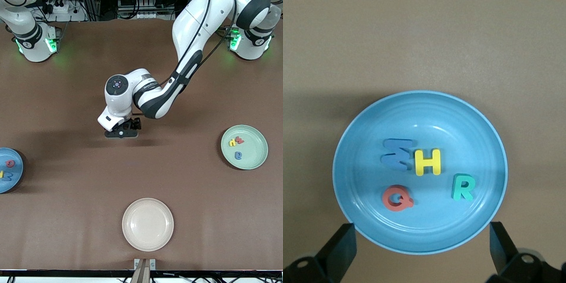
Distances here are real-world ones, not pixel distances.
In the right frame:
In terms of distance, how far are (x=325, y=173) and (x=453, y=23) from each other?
22.7cm

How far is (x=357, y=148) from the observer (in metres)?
0.264

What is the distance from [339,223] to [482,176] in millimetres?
190

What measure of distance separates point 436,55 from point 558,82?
150 millimetres

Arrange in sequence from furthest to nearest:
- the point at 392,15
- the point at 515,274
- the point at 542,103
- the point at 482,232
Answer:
the point at 482,232, the point at 542,103, the point at 392,15, the point at 515,274

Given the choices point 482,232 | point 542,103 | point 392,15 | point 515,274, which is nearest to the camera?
point 515,274

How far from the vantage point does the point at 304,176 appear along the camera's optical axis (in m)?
0.282

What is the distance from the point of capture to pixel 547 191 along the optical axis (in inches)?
11.46

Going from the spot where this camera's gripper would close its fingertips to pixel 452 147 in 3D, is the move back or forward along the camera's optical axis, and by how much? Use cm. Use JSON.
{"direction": "forward", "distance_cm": 10.7}

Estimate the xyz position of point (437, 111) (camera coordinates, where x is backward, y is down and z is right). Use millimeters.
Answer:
(-259, -34, 15)

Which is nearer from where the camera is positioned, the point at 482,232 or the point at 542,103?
the point at 542,103

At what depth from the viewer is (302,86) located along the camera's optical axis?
26.0 cm

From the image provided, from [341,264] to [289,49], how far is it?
0.754 feet

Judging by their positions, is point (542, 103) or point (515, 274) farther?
point (542, 103)

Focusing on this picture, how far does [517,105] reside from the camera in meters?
0.267

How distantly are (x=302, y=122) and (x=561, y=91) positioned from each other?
30.6cm

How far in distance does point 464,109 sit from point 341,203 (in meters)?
0.174

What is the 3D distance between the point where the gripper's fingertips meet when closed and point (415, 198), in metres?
0.120

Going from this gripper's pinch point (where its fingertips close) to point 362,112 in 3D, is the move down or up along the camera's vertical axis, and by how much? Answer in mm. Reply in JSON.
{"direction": "up", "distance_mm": 90}

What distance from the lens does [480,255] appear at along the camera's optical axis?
1.014ft

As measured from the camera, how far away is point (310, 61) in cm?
25.5

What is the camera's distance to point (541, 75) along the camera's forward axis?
26.0cm

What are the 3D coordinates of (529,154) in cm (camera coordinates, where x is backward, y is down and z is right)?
(-28.0, 1.6, 13.3)

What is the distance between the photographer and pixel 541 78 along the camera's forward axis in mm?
261

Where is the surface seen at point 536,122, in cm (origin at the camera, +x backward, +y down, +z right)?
(-27.2, -2.4, 13.7)

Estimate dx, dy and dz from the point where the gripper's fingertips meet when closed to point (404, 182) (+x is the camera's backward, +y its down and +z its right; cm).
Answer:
(-11.6, -1.0, -2.4)

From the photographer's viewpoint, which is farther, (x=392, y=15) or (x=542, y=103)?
(x=542, y=103)
